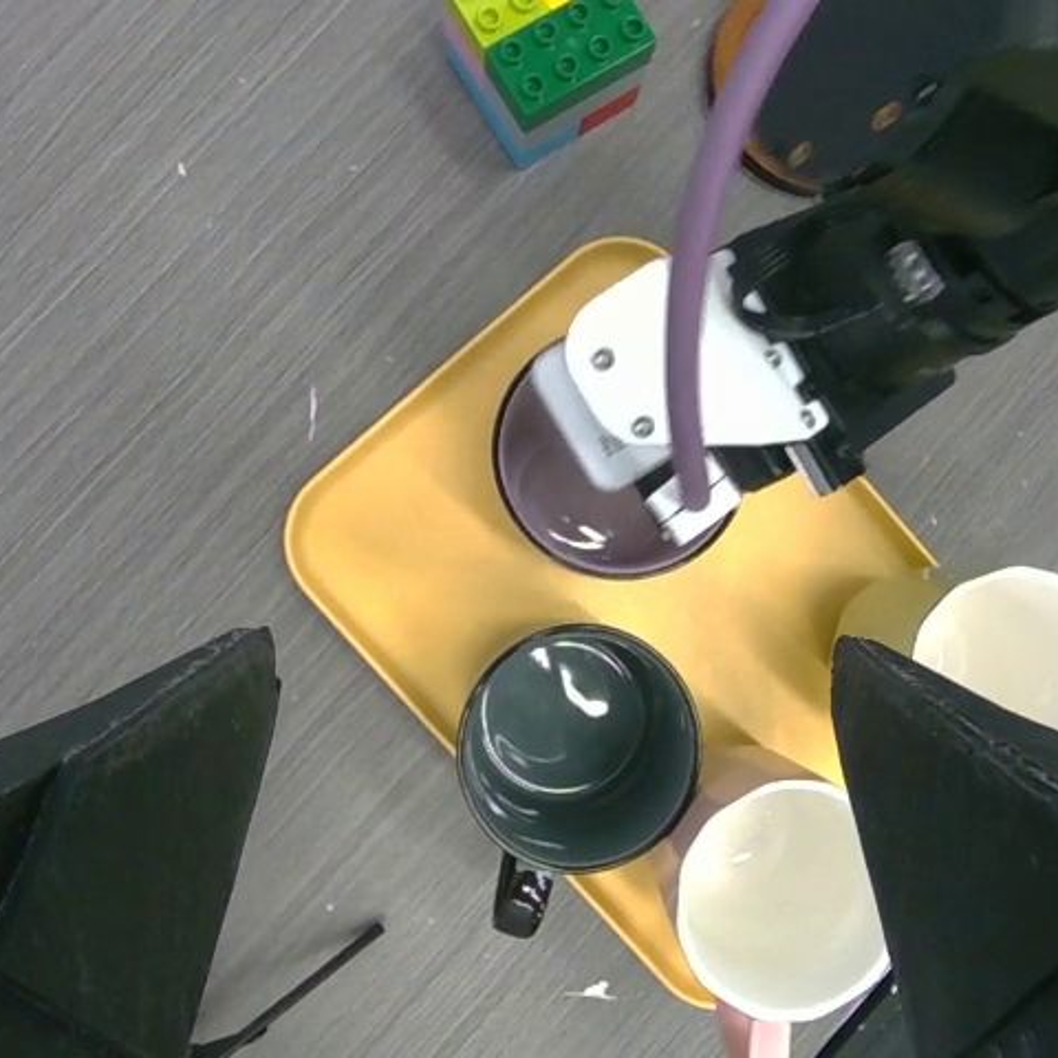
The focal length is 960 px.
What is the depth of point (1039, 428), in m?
0.459
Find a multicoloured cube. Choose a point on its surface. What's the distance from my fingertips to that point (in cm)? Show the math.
Where the fingertips would meet: pixel (549, 649), depth ≈ 14.9 cm
Multicoloured cube: pixel (549, 56), depth ≈ 38.4 cm
Forward = object depth − fingertip depth = 38.4 − 14.9 = 23.5 cm
Right of the fingertips ≈ -0.4 cm
Down from the fingertips ≈ -21.2 cm
Total distance = √(forward² + right² + down²) = √(23.5² + (-0.4)² + (-21.2)²) = 31.7 cm
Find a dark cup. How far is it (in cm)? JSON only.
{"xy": [576, 743], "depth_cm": 42.4}
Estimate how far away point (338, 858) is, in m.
0.427
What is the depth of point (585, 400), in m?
0.248
